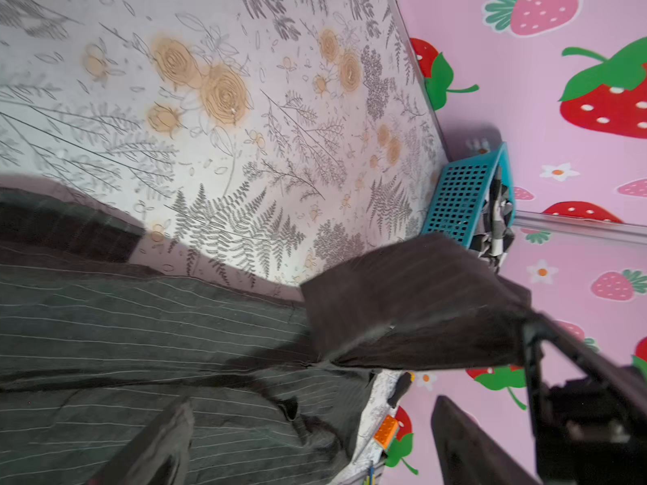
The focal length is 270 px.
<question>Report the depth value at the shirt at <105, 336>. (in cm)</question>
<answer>It's roughly 19.1 centimeters from the lens.</answer>
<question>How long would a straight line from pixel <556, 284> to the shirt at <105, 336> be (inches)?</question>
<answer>Best guess: 34.3 inches.</answer>
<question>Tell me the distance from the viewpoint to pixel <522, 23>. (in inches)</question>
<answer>It's about 14.0 inches away.</answer>
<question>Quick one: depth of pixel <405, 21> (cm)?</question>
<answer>Pixel <405, 21> sits about 39.7 centimeters away.</answer>
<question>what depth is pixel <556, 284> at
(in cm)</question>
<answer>Maybe 67.5 centimeters.</answer>
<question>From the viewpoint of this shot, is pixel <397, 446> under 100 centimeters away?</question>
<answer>Yep.</answer>
